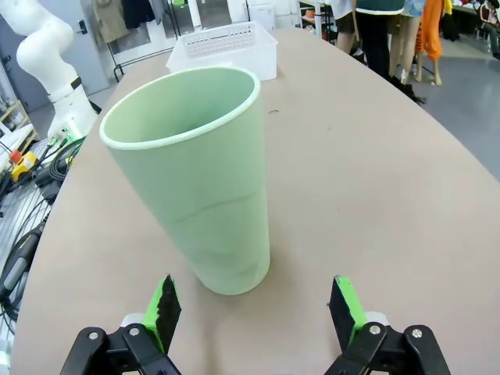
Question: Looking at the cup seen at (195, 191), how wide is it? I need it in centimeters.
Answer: 7.2 centimeters

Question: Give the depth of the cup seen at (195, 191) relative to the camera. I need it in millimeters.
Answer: 129 millimeters

